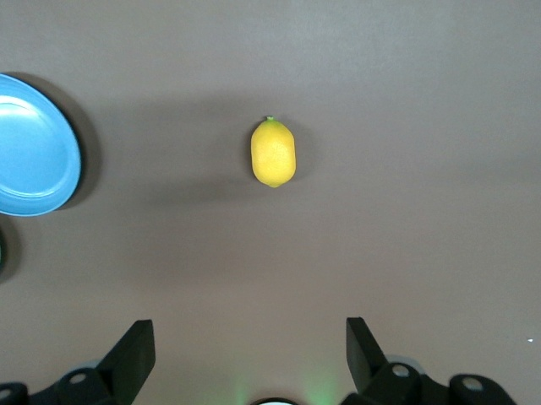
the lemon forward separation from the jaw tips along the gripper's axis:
25.3 cm
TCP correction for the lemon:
Right: 1.4 cm / up: 10.6 cm
